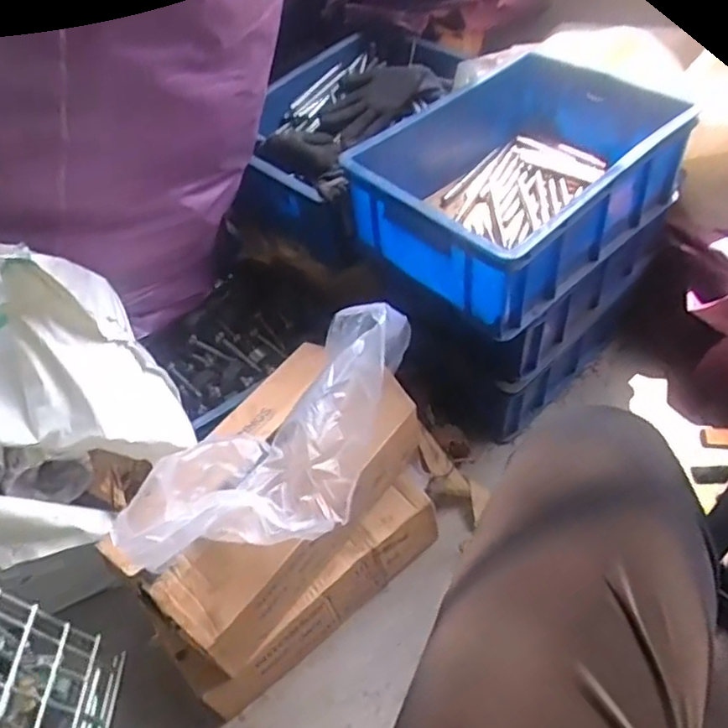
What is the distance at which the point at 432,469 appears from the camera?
3.058ft

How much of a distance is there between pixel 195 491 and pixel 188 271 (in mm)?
418

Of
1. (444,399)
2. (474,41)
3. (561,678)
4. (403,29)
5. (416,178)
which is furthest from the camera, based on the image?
(474,41)

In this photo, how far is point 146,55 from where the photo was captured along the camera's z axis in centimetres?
69.9

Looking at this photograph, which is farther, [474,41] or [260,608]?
[474,41]

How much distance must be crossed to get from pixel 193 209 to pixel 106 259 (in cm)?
13.1

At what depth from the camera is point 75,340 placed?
70.7 cm

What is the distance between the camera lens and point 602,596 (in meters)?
0.424

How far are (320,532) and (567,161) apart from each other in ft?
2.250

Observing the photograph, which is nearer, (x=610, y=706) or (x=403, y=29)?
(x=610, y=706)

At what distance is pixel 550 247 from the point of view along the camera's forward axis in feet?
2.540

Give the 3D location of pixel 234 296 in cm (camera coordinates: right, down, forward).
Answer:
(-22.5, -11.7, 114.4)

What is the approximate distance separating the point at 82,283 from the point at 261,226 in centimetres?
36.4

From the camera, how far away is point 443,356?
95.6 centimetres

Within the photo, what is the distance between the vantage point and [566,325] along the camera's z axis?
0.978 m

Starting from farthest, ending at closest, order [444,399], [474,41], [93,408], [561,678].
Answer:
1. [474,41]
2. [444,399]
3. [93,408]
4. [561,678]

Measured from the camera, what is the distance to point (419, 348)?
39.32 inches

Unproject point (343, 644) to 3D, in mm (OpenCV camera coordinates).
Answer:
(-28, 378, 887)

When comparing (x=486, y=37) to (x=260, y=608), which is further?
(x=486, y=37)

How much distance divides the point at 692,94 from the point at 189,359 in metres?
0.887

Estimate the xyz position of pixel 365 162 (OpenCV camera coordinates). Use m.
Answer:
(0.002, -0.257, 0.839)

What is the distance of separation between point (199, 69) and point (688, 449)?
859 millimetres

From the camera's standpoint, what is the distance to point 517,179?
99.4cm
